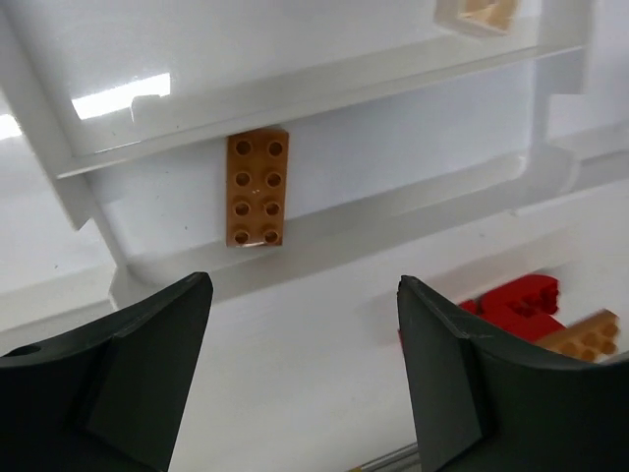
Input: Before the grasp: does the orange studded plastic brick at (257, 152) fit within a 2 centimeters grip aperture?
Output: no
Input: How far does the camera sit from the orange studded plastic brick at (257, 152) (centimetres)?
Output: ~19.7 centimeters
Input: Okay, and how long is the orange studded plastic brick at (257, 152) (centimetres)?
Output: ~6.2 centimeters
